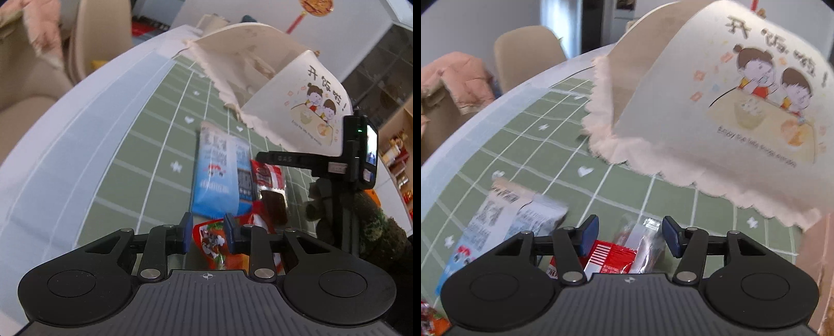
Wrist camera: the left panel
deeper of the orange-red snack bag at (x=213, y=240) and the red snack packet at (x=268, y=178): the red snack packet
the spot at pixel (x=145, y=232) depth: 16.1 centimetres
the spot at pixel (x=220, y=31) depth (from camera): 53.2 centimetres
